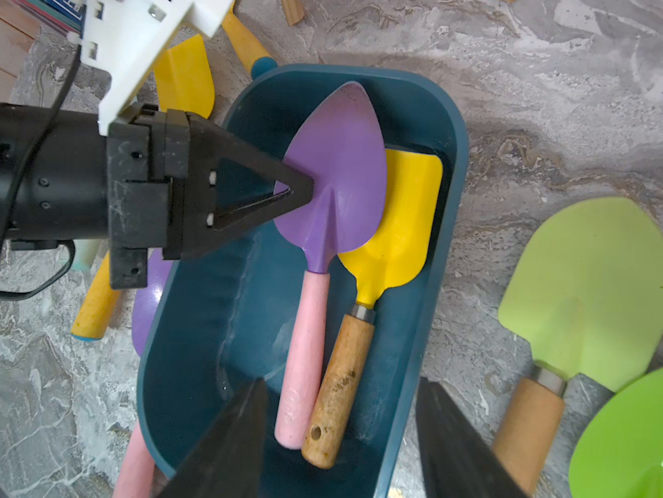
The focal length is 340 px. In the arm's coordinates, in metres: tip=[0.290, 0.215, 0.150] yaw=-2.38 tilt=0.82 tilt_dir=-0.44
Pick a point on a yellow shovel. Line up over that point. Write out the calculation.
Yellow shovel: pixel (387, 263)
Spot straight below the gripper: (421, 352)
Offset right in the image ≈ -0.017 m
Offset up in the image ≈ 0.053 m
Image right, in the arm's axes = (cos(yaw), sin(yaw)) = (cos(-2.38), sin(-2.38)) = (-0.724, -0.690)
Image up, in the arm's axes = (-sin(yaw), cos(yaw)) = (0.690, -0.724)
Move = offset right × image right + offset up × image up = -0.017 × (-0.724, -0.690) + 0.053 × (0.690, -0.724) = (0.049, -0.027) m
New position = tip + move = (0.290, 0.215) + (0.049, -0.027) = (0.339, 0.188) m
Distance to move = √(0.049² + (-0.027)²) = 0.056 m
Lined up already (within 0.02 m)? 0.056 ≥ 0.02, so no
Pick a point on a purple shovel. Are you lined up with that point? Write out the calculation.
Purple shovel: pixel (337, 148)
Spot straight below the gripper: (421, 352)
Offset right in the image ≈ -0.039 m
Offset up in the image ≈ 0.119 m
Image right, in the arm's axes = (cos(yaw), sin(yaw)) = (cos(-2.38), sin(-2.38)) = (-0.724, -0.690)
Image up, in the arm's axes = (-sin(yaw), cos(yaw)) = (0.690, -0.724)
Move = offset right × image right + offset up × image up = -0.039 × (-0.724, -0.690) + 0.119 × (0.690, -0.724) = (0.110, -0.059) m
New position = tip + move = (0.290, 0.215) + (0.110, -0.059) = (0.400, 0.156) m
Distance to move = √(0.110² + (-0.059)²) = 0.125 m
Lined up (within 0.02 m)? 0.125 ≥ 0.02, so no
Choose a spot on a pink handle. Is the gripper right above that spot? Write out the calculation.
Pink handle: pixel (304, 363)
Spot straight below the gripper: (421, 352)
Offset right in the image ≈ -0.068 m
Offset up in the image ≈ -0.005 m
Image right, in the arm's axes = (cos(yaw), sin(yaw)) = (cos(-2.38), sin(-2.38)) = (-0.724, -0.690)
Image up, in the arm's axes = (-sin(yaw), cos(yaw)) = (0.690, -0.724)
Move = offset right × image right + offset up × image up = -0.068 × (-0.724, -0.690) + (-0.005) × (0.690, -0.724) = (0.046, 0.051) m
New position = tip + move = (0.290, 0.215) + (0.046, 0.051) = (0.336, 0.266) m
Distance to move = √(0.046² + 0.051²) = 0.069 m
Lined up (within 0.02 m)? 0.069 ≥ 0.02, so no
